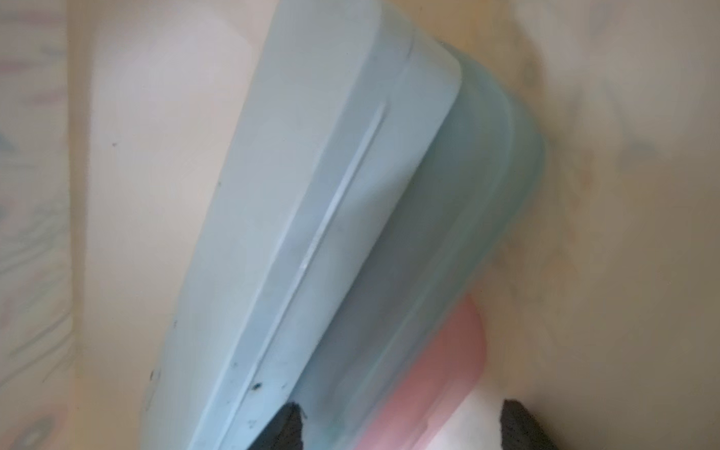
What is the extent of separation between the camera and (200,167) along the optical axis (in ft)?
0.411

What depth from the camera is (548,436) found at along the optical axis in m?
0.075

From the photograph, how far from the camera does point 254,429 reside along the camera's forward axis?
111 millimetres

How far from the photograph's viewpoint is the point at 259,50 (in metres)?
0.102

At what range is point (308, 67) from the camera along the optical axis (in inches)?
3.43

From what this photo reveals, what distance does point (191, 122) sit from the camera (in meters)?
0.119

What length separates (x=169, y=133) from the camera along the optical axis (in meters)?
0.123
